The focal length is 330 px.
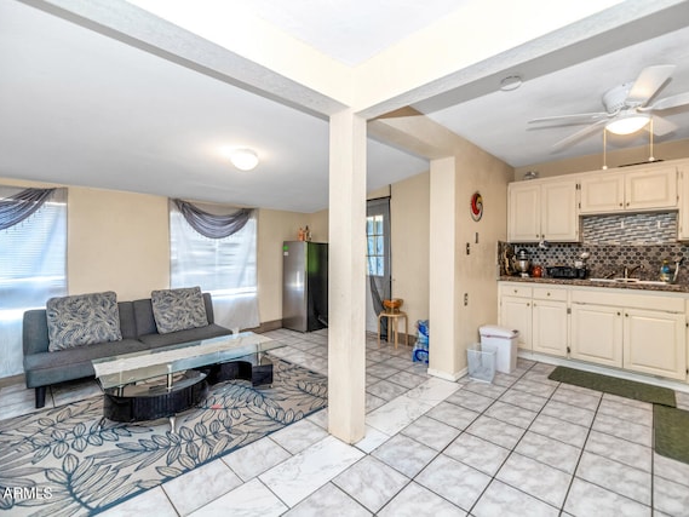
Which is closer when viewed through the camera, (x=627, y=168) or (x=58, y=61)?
(x=58, y=61)

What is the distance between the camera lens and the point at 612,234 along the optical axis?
3.71 metres

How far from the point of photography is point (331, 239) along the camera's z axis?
228 centimetres

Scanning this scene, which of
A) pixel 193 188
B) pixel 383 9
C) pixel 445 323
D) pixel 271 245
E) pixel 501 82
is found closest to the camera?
pixel 383 9

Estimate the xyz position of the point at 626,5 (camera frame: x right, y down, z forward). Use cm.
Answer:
(105, -94, 119)

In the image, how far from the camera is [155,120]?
2542 mm

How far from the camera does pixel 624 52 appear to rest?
187cm

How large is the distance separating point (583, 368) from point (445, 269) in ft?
6.33

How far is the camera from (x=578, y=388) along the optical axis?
3.06 metres

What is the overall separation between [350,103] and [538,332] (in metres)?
3.31

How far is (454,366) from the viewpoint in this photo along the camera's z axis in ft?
10.8

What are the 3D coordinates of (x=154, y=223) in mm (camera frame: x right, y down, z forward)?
(-2461, -456, 4277)

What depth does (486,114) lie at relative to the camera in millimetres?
2730

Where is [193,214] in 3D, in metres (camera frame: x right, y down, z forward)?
(-2.09, -0.60, 4.55)

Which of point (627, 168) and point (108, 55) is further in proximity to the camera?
point (627, 168)

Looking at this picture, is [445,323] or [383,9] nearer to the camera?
[383,9]

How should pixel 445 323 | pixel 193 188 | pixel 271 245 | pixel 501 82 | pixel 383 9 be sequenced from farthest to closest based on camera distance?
pixel 271 245 → pixel 193 188 → pixel 445 323 → pixel 501 82 → pixel 383 9

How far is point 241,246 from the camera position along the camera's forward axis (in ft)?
16.8

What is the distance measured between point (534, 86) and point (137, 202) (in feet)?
14.4

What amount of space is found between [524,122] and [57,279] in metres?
4.96

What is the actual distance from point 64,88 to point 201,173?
1618 millimetres

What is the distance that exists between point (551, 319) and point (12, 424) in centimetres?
504

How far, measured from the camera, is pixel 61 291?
142 inches
